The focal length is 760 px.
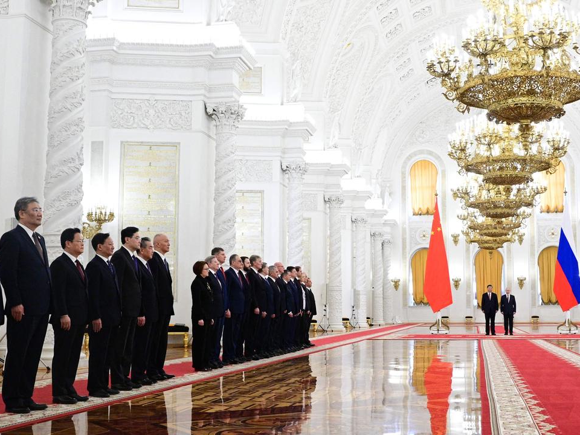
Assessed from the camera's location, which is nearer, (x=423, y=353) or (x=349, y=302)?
(x=423, y=353)

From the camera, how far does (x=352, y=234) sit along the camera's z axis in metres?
27.5

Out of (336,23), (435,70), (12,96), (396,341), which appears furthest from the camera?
(336,23)

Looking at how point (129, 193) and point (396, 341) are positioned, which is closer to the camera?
point (129, 193)

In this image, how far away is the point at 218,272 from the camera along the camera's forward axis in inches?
355

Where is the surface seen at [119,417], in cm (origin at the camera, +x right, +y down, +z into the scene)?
(-109, 128, 484)

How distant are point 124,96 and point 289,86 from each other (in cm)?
655

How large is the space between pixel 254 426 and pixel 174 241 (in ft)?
25.5

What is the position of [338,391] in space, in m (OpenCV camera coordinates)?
(0.41, 1.46, 6.34)

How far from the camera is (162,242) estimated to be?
702 cm

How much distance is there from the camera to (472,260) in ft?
112

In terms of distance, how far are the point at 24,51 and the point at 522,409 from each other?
6.04 m

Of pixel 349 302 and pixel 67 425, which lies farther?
pixel 349 302

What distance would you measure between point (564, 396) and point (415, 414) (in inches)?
70.9

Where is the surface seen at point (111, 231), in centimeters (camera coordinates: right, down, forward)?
(-286, 22, 1215)

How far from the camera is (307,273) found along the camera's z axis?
2212 cm

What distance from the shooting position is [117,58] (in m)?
12.3

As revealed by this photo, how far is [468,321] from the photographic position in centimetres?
3308

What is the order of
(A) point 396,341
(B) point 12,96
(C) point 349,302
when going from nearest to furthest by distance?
(B) point 12,96
(A) point 396,341
(C) point 349,302

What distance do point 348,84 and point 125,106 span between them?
1331 centimetres

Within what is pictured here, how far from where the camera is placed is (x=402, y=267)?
1374 inches

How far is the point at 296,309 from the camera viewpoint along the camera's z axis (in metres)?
12.1

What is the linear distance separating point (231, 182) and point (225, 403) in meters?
7.10
